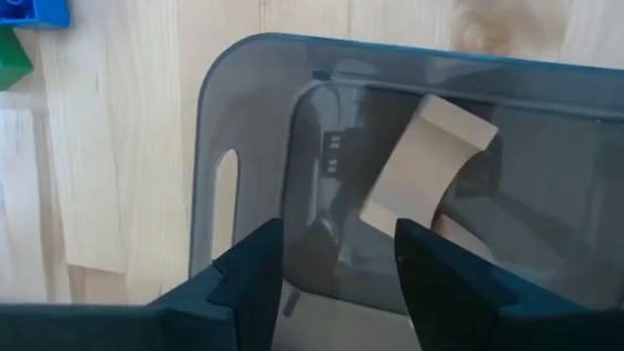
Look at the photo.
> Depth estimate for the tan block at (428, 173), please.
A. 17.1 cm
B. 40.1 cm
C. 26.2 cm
A
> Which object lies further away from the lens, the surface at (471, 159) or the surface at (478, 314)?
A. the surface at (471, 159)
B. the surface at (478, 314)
A
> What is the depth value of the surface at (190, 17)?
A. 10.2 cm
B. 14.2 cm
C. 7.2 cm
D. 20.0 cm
D
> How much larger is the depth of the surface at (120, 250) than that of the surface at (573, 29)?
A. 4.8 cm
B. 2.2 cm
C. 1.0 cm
A
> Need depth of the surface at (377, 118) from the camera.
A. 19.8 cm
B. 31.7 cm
A
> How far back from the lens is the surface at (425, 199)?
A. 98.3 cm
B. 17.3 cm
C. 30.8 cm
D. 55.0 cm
B
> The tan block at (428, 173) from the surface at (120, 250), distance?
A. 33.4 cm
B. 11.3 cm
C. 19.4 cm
C
